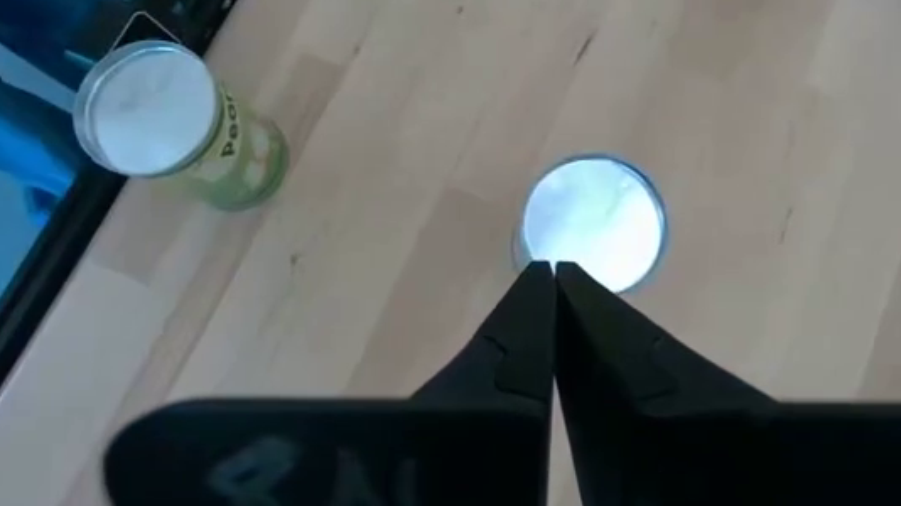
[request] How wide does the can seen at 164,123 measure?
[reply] Roughly 57 mm
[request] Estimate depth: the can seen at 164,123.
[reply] Roughly 259 mm
